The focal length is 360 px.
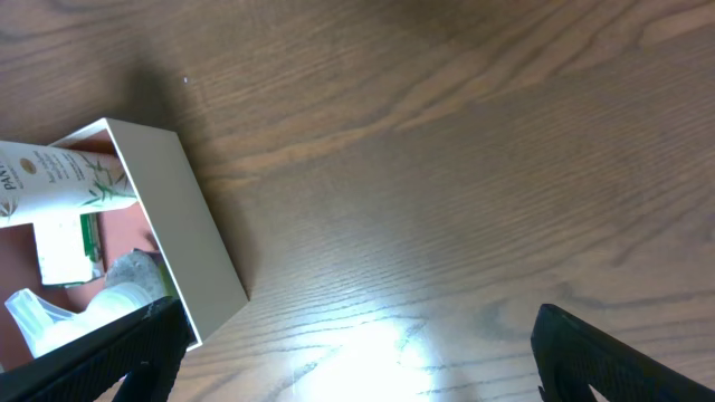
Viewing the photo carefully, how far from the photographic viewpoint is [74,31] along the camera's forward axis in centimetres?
37.1

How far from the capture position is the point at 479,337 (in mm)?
342

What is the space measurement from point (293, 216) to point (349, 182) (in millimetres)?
64

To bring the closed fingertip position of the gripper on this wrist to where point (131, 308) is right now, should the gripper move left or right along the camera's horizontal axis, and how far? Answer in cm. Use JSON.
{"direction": "left", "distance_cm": 15.1}

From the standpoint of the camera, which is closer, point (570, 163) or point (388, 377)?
point (570, 163)

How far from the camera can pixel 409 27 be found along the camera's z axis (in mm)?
333

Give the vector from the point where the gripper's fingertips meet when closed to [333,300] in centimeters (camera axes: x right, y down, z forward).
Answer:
(-2.0, 6.5, 26.2)

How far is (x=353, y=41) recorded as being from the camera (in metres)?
0.340

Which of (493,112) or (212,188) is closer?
(493,112)

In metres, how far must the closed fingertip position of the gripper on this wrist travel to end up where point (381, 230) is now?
0.254

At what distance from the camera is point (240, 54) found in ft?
1.157

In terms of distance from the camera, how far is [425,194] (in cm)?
34.1

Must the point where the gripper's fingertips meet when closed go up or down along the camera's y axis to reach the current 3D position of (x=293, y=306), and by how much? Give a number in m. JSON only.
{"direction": "down", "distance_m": 0.072}

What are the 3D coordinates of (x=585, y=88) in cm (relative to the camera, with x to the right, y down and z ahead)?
(20.6, -9.8, 31.9)

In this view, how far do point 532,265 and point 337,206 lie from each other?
18.9 centimetres

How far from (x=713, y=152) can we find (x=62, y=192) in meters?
0.522

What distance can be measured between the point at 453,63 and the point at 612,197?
0.187 m

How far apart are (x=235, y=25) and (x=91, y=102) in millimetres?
173

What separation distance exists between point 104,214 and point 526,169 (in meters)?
0.425

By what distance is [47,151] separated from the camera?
0.259 meters

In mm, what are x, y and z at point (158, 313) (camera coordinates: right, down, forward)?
(-49, 28, 89)

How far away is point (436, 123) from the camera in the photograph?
1.102 ft

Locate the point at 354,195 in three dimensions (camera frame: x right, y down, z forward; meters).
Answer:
(0.001, -0.003, 0.348)

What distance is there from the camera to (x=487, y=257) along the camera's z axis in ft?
1.107
